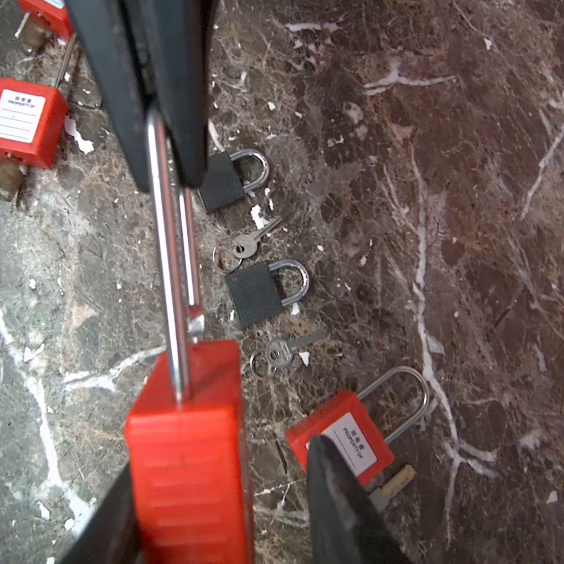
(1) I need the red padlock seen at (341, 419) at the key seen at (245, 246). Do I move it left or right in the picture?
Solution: left
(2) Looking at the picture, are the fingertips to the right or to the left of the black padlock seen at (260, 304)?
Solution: left
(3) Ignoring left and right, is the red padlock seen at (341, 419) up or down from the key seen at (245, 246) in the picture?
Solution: down
